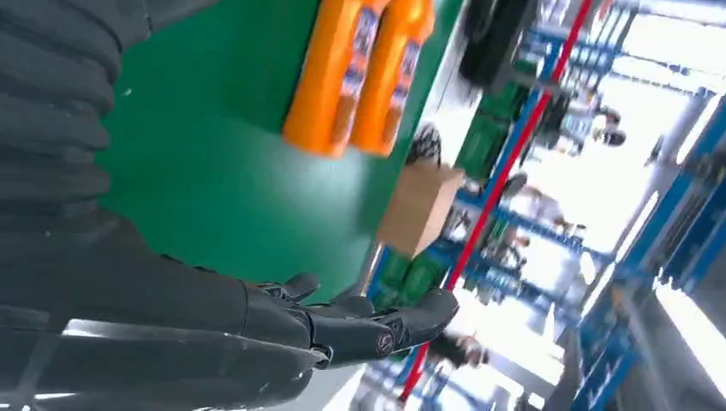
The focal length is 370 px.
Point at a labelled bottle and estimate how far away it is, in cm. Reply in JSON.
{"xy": [318, 122], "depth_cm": 43.6}
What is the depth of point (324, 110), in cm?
43.3
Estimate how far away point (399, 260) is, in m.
2.666
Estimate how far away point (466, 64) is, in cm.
93.9
